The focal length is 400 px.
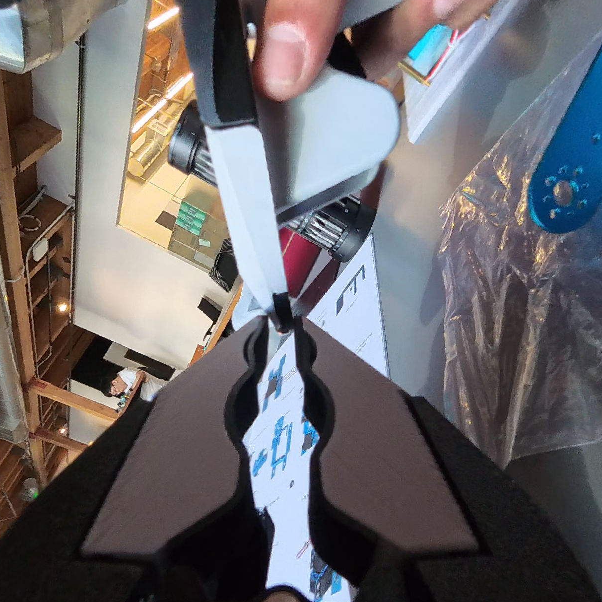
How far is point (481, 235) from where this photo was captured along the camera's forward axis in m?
0.20

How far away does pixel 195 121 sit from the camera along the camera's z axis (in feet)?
1.12

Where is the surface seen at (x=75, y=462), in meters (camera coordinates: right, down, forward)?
(-0.044, 0.032, 0.072)

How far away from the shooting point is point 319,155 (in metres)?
0.14

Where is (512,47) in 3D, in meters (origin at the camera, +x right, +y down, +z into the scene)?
(0.130, -0.152, 0.279)

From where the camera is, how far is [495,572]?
0.06m

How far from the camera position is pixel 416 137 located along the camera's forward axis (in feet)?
1.23

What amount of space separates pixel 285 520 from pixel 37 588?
0.663 ft

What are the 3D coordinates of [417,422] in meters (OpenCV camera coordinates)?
(0.025, 0.028, 0.086)

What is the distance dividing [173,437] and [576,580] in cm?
7.3

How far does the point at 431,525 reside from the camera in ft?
0.21

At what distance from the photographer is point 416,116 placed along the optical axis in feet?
1.31

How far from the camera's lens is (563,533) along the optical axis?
91mm

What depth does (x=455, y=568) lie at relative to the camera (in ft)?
0.18
